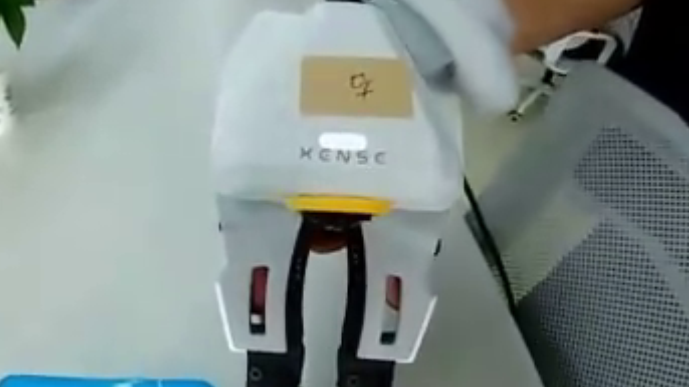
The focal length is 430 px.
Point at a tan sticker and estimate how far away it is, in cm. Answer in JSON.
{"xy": [338, 85], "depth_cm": 9.2}
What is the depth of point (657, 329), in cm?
19.5
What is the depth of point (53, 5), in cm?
105.0
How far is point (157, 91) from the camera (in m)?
0.501
